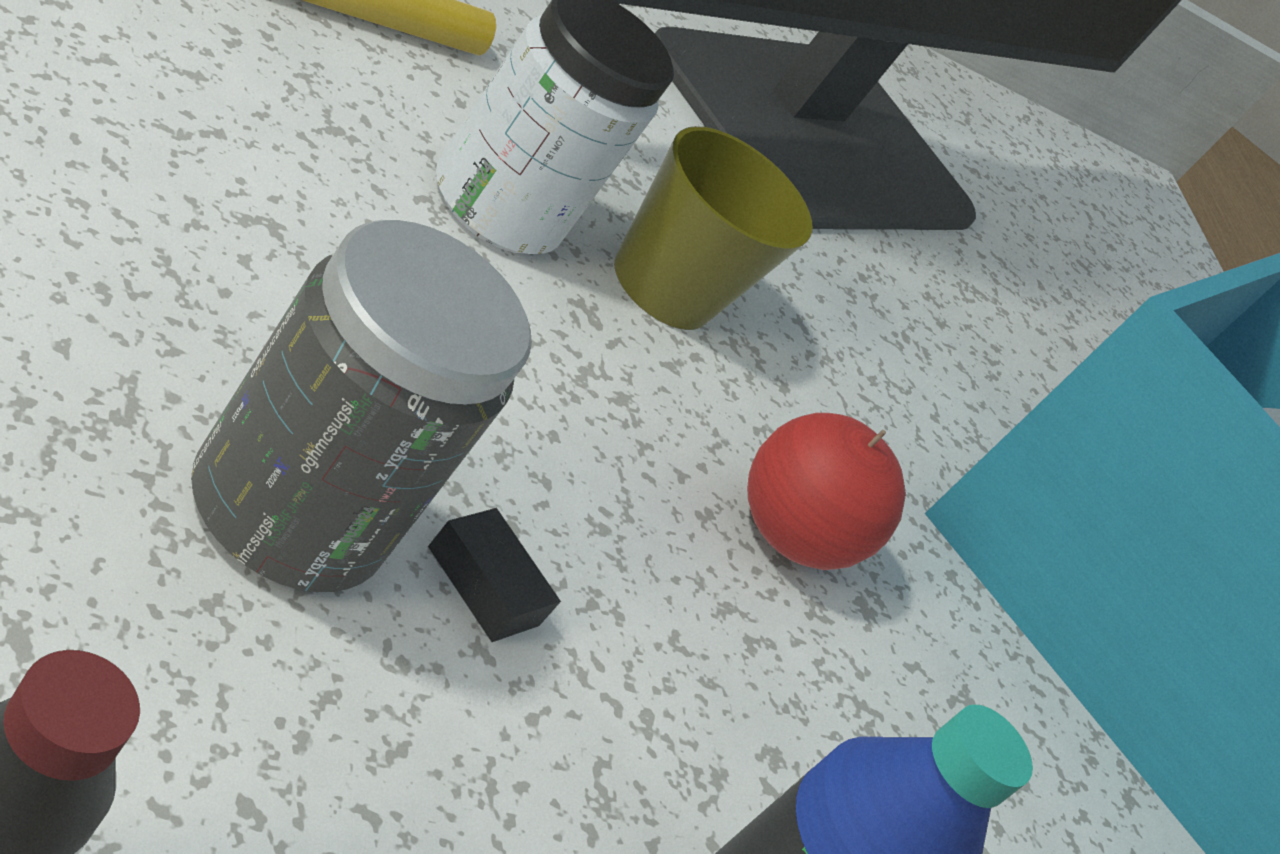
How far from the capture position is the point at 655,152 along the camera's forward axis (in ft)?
3.353

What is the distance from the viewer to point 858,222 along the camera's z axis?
1090 millimetres

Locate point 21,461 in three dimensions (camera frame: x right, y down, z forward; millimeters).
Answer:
(-217, 12, 621)

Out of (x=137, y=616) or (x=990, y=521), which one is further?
(x=990, y=521)

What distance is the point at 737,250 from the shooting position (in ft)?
2.834

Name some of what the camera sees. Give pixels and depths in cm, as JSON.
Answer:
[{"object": "block", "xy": [494, 574], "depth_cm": 69.1}, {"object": "jar", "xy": [554, 124], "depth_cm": 81.7}]

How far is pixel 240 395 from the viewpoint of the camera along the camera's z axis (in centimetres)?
62.8

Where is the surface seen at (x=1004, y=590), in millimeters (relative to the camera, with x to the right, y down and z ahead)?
(187, 84, 908)

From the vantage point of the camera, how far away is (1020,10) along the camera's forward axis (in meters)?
1.153

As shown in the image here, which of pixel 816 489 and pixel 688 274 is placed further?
pixel 688 274

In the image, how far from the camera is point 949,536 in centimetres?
92.2

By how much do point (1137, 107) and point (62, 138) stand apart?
96.4 centimetres

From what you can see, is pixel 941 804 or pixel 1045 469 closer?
pixel 941 804

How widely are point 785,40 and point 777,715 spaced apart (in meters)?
0.616

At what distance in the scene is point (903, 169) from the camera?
1174mm

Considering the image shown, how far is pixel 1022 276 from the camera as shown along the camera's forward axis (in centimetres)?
119.3

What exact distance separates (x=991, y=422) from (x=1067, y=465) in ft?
0.533

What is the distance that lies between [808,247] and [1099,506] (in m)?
0.265
